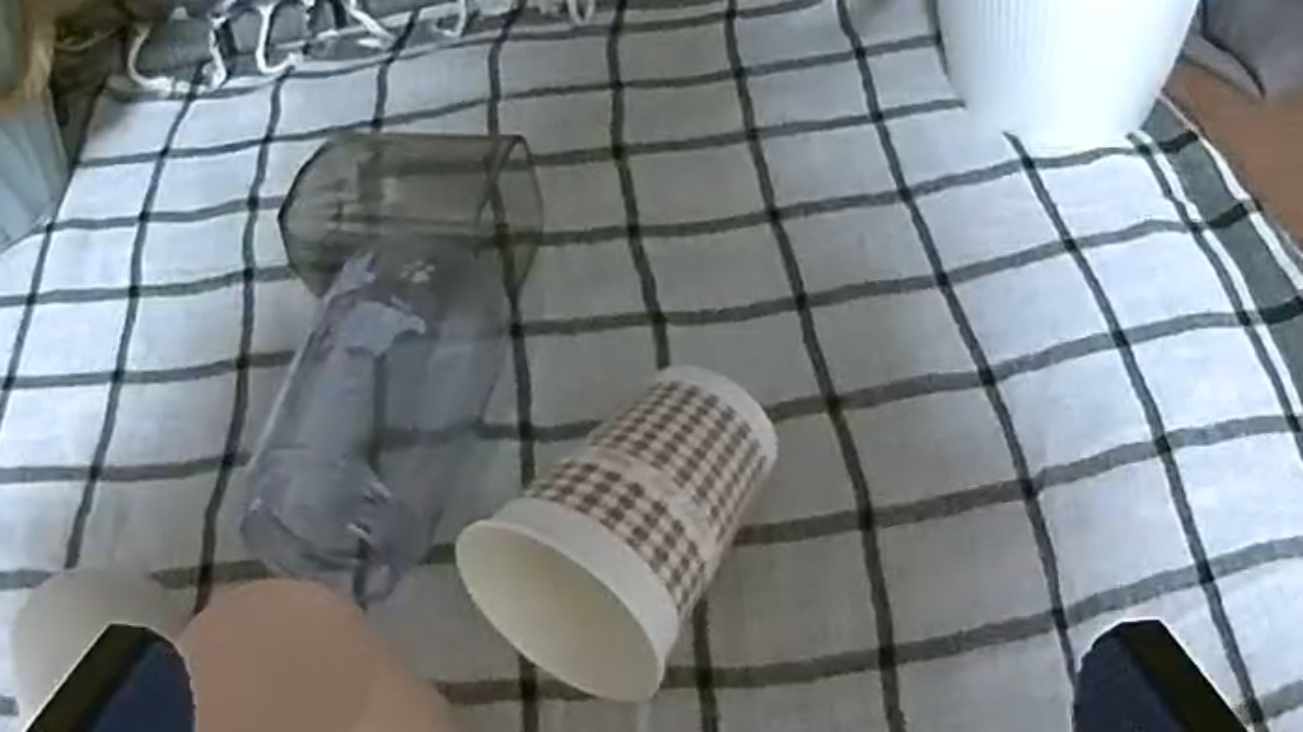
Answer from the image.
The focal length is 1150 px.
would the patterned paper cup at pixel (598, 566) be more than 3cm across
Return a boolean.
True
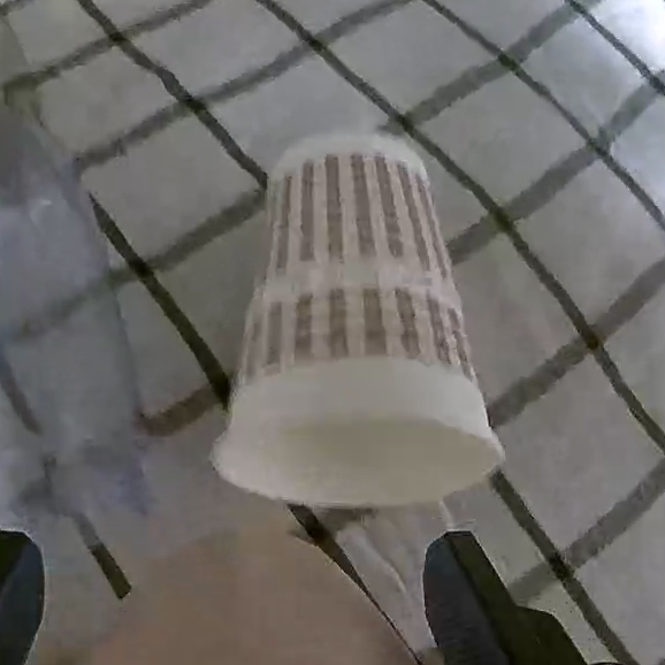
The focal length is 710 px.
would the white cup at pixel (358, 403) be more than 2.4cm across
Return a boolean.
True
